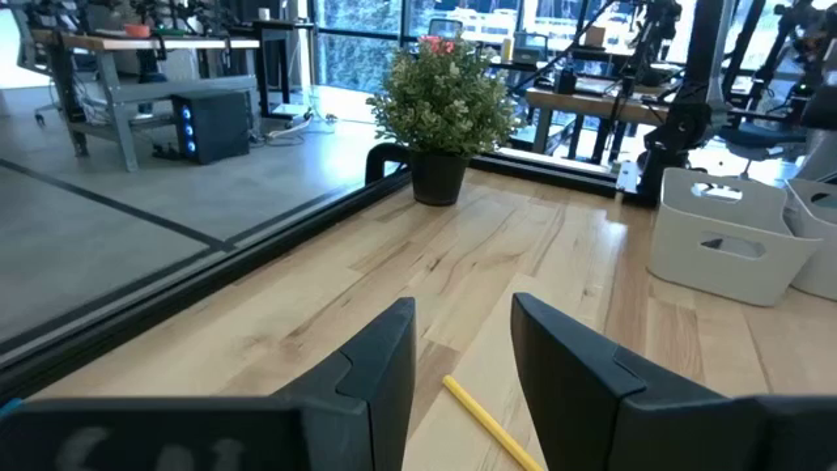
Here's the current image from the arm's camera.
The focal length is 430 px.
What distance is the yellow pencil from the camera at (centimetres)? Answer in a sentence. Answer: In this image, the depth of the yellow pencil is roughly 26.1 cm.
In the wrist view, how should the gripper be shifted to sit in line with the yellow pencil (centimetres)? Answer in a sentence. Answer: The alignment correction needed for the yellow pencil in the gripper's own frame is 4.7 cm right and 15.7 cm down.
